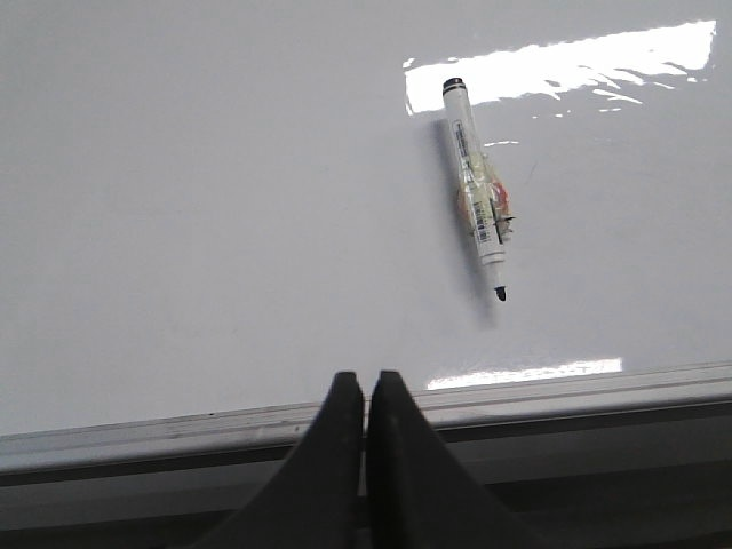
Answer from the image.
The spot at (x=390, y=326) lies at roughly 327 millimeters from the camera.
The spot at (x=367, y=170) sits 354 millimeters from the camera.
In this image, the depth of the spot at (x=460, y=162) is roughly 330 millimeters.
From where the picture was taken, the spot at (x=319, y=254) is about 339 millimeters away.
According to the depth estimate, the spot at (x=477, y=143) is 332 millimeters from the camera.
